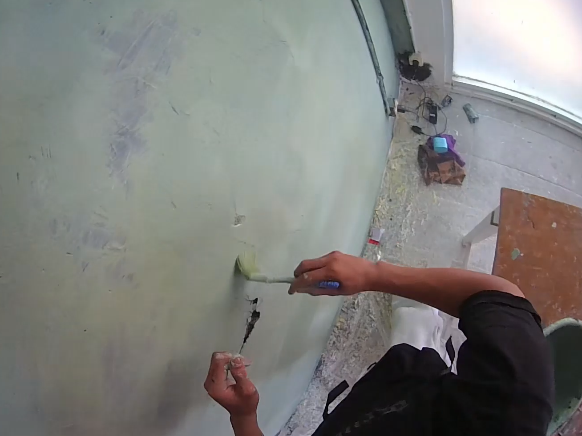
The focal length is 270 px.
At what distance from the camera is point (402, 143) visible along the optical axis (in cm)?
148.1

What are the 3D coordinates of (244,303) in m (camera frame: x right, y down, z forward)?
(-0.096, 0.181, 0.551)

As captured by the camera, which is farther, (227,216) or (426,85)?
(426,85)

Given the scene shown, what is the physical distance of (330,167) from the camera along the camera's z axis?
2.489 ft

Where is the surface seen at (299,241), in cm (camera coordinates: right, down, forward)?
(2.1, 6.0, 69.7)

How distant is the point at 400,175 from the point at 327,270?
4.030ft

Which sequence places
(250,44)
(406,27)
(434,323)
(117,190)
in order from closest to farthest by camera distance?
1. (117,190)
2. (250,44)
3. (434,323)
4. (406,27)

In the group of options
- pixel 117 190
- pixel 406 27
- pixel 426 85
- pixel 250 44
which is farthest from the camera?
pixel 426 85

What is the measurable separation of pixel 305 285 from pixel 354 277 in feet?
0.261

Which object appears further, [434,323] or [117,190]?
[434,323]

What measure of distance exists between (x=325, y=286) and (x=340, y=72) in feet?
1.869

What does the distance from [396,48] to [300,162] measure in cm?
119.8

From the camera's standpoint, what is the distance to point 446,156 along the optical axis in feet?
4.310

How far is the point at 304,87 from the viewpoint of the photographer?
21.11 inches

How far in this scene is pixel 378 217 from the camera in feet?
4.777

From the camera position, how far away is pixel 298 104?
53.0cm

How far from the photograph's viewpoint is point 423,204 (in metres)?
1.374

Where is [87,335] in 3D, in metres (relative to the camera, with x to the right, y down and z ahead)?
(-0.245, 0.147, 0.242)

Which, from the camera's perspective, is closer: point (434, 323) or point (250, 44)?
point (250, 44)

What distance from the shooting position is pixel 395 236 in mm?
1395

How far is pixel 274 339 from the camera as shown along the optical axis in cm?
73.1

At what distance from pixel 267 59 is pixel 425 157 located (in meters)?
1.254

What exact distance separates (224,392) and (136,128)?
364 mm
